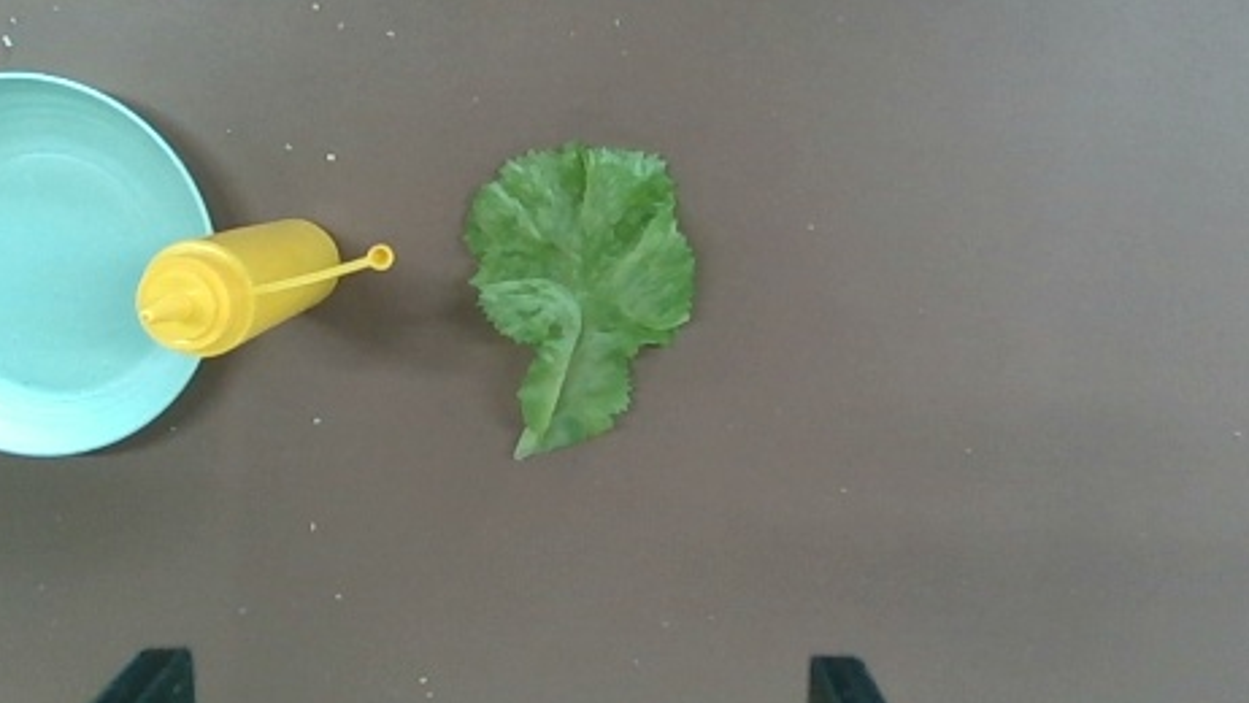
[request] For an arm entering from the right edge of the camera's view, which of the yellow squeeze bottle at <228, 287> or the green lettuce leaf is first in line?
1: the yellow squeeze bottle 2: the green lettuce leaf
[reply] 2
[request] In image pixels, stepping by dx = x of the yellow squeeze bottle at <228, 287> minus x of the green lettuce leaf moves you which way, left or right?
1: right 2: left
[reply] 2
